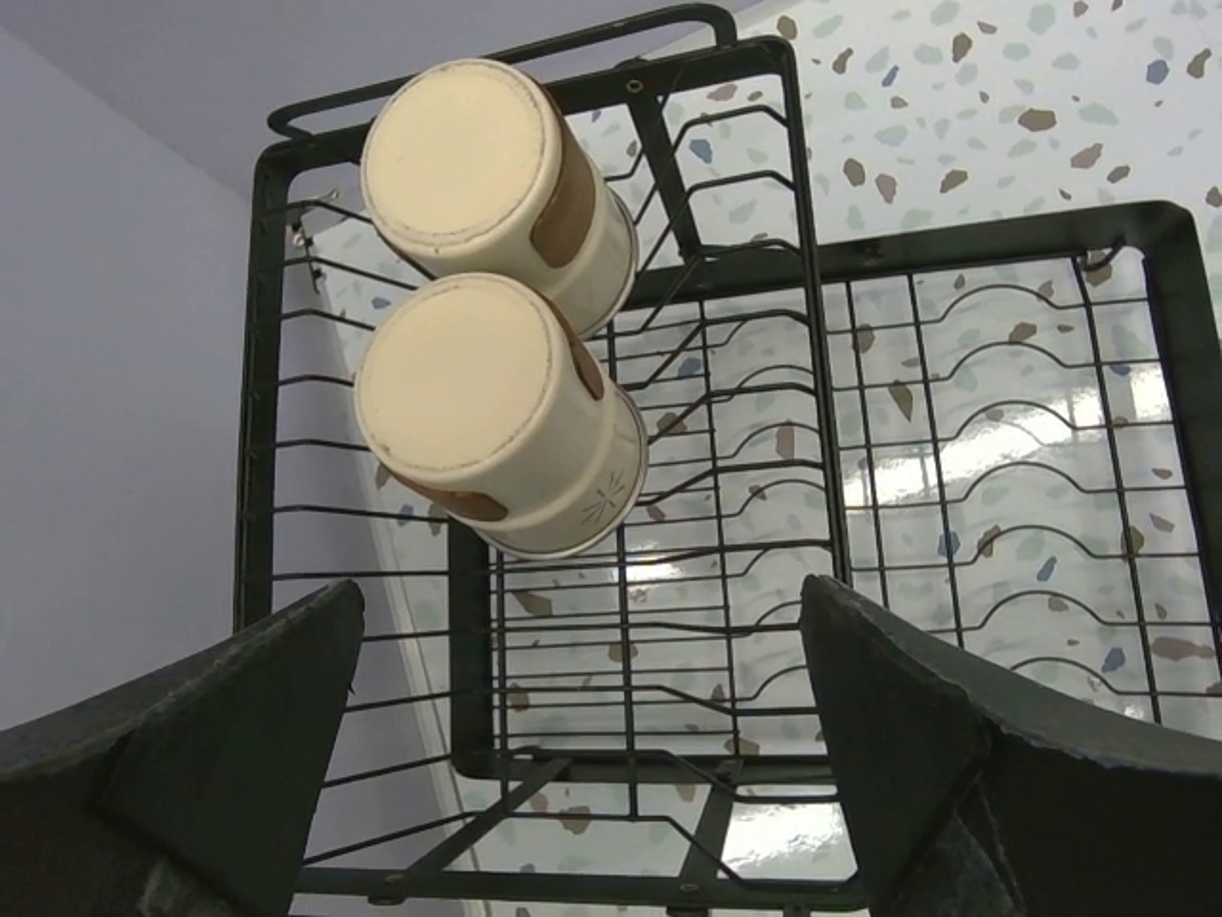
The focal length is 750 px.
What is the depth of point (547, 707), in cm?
47.3
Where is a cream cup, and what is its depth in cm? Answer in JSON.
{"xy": [478, 176], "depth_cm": 21.9}
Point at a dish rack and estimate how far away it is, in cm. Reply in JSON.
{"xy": [961, 421], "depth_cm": 43.4}
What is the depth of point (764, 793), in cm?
43.4
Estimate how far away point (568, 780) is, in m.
0.41
